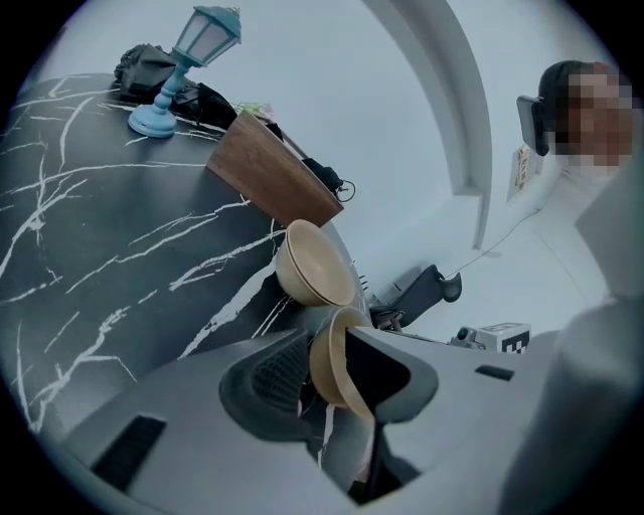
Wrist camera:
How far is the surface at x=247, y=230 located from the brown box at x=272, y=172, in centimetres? 8.6
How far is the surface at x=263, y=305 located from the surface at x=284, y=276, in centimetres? 3.6
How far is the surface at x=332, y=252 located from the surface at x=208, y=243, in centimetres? 16.2
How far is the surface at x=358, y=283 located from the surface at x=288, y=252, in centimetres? 28.3
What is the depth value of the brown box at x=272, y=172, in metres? 0.184
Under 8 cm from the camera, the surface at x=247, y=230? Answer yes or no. no
